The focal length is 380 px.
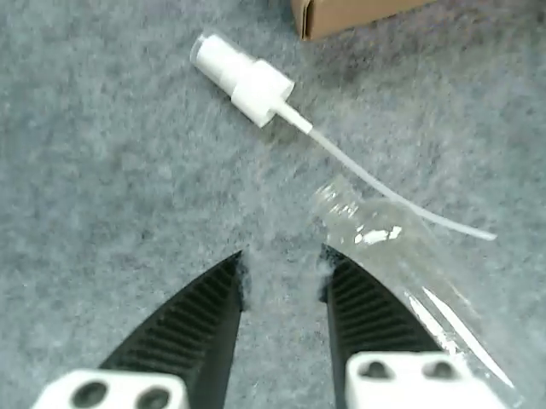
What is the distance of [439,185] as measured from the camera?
0.559ft

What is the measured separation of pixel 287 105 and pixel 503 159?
0.097 meters

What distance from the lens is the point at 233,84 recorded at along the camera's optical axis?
0.507ft

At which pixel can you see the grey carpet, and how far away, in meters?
[102, 170], 0.176 meters

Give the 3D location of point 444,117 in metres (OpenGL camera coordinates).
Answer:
(0.075, 0.038, -0.168)

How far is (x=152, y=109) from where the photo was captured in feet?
0.567

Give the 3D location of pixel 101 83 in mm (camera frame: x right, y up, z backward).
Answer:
(-76, 54, -173)

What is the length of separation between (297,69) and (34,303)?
164 millimetres

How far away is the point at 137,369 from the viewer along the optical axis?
0.265 feet

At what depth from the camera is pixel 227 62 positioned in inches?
6.05

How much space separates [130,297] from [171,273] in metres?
0.023

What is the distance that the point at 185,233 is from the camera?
177 millimetres

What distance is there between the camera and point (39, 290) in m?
0.183

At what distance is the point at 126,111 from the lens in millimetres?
173

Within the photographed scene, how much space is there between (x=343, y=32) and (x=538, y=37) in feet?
0.272

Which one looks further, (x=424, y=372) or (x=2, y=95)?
(x=2, y=95)

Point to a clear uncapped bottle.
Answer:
[401,256]

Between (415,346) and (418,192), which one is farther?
(418,192)

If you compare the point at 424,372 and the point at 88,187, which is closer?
the point at 424,372
